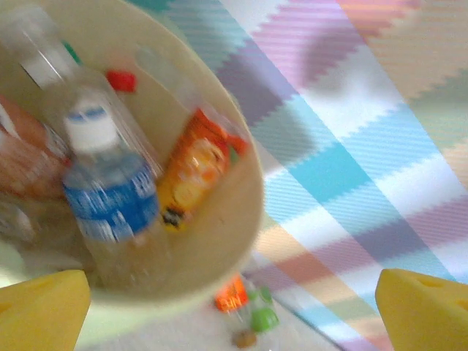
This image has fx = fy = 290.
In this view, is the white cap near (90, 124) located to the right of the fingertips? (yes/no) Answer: No
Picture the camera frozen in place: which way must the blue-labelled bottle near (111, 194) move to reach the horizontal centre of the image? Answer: Right
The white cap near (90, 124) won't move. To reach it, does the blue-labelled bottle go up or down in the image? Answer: Up
